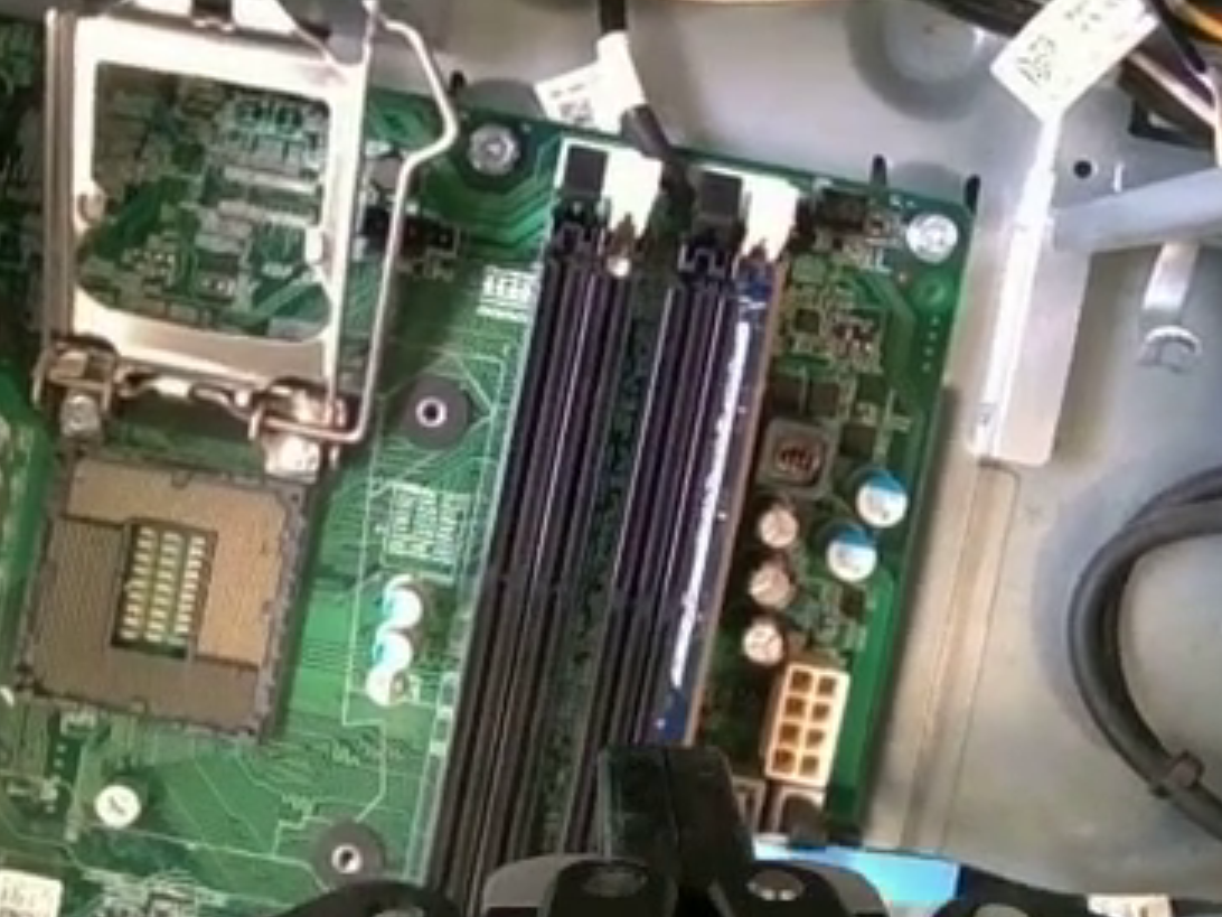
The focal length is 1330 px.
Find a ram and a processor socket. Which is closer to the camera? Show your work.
Ram: pixel (713, 495), depth ≈ 18.7 cm
Processor socket: pixel (189, 582), depth ≈ 21.5 cm
Comparison: 18.7 < 21.5
Answer: ram
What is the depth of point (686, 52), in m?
0.223
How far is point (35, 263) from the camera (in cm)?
21.4
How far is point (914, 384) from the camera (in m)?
0.215
